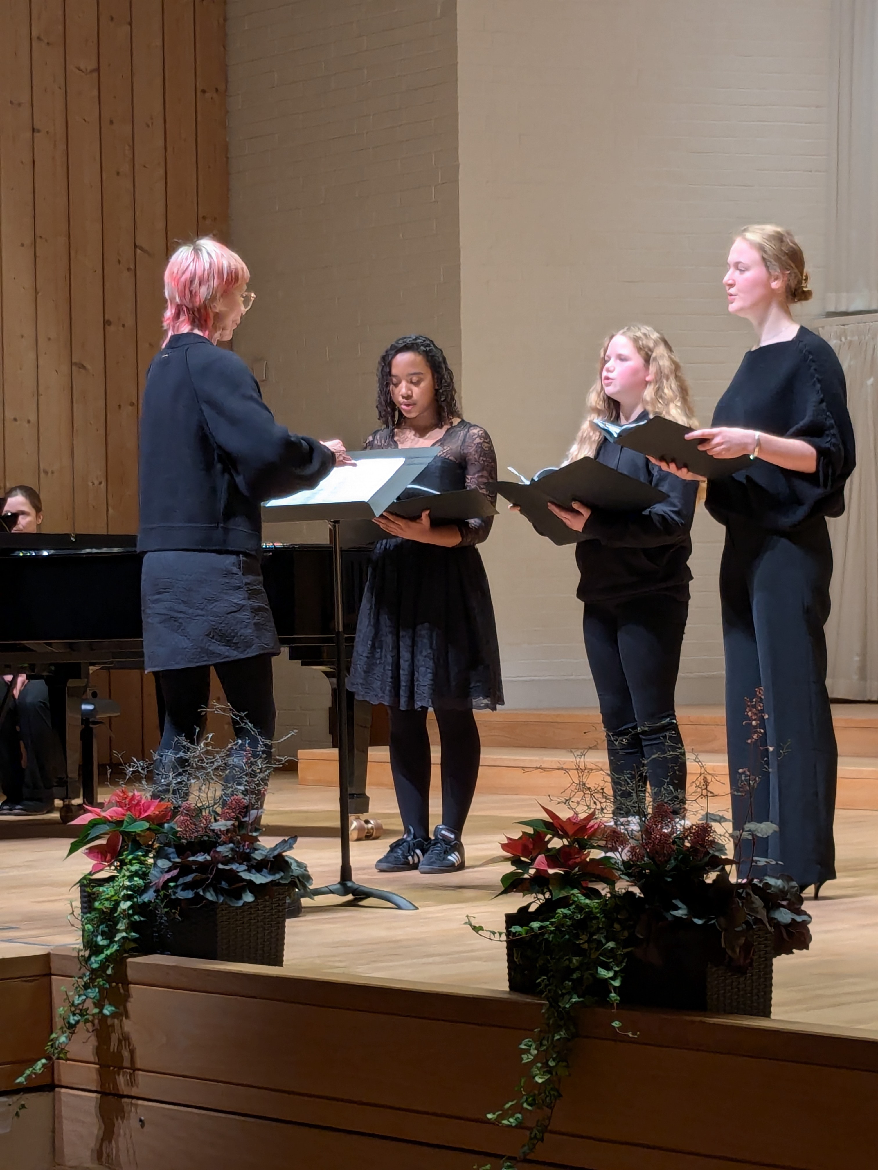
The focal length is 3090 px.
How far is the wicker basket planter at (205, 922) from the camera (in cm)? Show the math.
Opposite edges: (137, 925), (284, 939)
True size ≈ 26.9 cm
Size in the image = √((284 - 137)² + (939 - 925)²) = 148 px
Distance = focal length × true size / size in the image = 3090 × 26.9 / 148 = 561.6 cm
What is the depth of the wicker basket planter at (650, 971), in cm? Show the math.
Opposite edges: (507, 957), (773, 972)
True size ≈ 39.3 cm
Size in the image = √((773 - 507)² + (972 - 957)²) = 266 px
Distance = focal length × true size / size in the image = 3090 × 39.3 / 266 = 456.5 cm
